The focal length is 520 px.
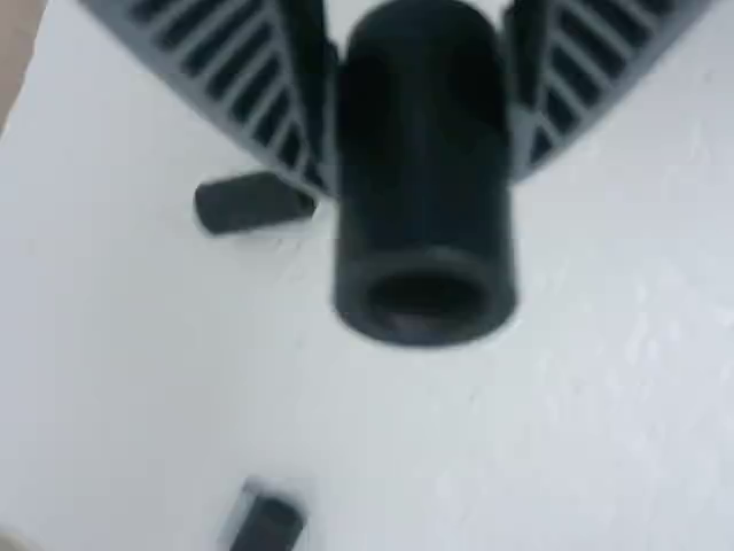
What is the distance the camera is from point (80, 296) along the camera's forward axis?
284 mm

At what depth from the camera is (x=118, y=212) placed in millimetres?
294

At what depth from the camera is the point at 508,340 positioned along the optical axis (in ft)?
1.036

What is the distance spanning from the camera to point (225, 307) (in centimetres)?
29.5

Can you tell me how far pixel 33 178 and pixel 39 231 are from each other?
0.101 feet

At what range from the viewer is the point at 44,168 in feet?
0.958

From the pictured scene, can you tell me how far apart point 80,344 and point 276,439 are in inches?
4.61

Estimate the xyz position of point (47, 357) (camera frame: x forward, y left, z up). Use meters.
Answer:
(0.277, 0.177, -0.043)

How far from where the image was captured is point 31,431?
0.886 ft

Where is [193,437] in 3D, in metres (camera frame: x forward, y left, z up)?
(0.281, 0.101, -0.088)

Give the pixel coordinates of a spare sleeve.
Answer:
(254, 206)

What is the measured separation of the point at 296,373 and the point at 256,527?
80mm

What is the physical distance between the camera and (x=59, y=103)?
299 mm

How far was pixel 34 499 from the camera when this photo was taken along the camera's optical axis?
0.265m

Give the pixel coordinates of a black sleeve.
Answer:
(424, 230)

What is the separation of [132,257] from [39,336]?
0.062 metres
